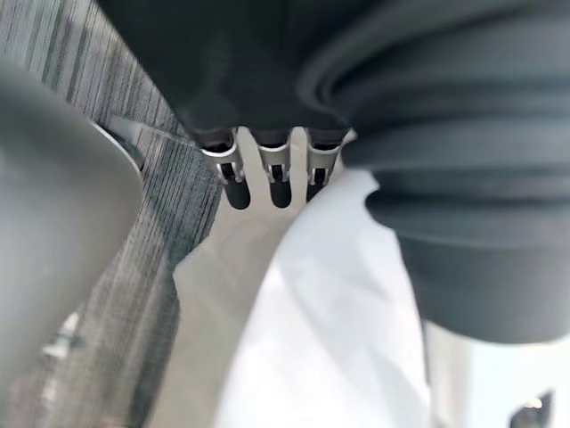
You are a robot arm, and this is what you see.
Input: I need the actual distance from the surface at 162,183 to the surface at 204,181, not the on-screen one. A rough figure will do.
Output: About 11 cm.
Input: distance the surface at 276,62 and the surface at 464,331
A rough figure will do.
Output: About 8 cm.
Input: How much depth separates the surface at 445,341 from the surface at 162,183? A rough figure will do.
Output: About 60 cm.
